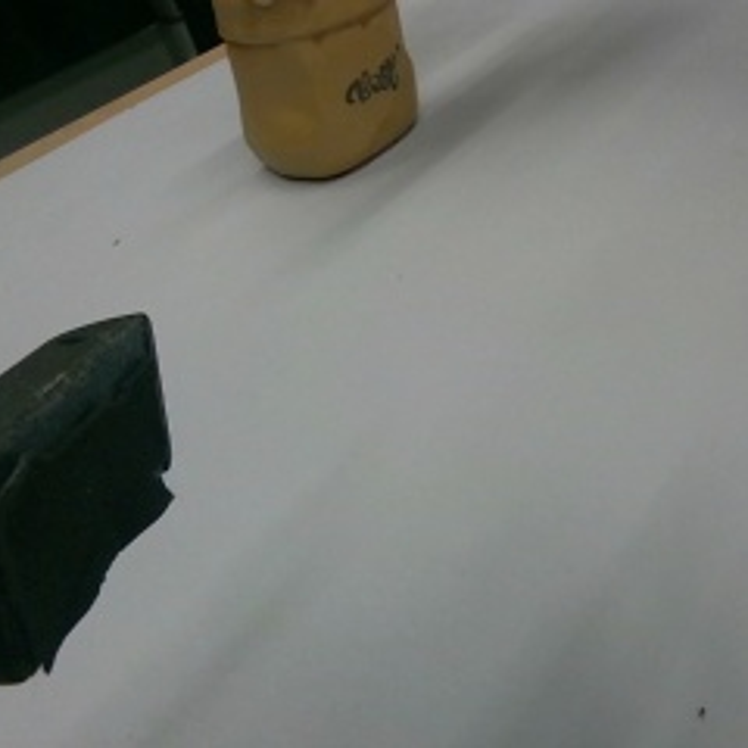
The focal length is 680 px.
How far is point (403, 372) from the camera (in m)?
0.207
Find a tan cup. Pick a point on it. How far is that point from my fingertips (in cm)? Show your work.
Where the fingertips would meet: pixel (484, 386), depth ≈ 11.2 cm
Tan cup: pixel (316, 51), depth ≈ 27.1 cm
Ahead = object depth − fingertip depth = 27.1 − 11.2 = 15.9 cm
Right of the fingertips ≈ -5.3 cm
Down from the fingertips ≈ -13.2 cm
Straight-line distance = √(ahead² + right² + down²) = √(15.9² + (-5.3)² + (-13.2)²) = 21.3 cm
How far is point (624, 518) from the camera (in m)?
0.157
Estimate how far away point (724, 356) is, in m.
0.187
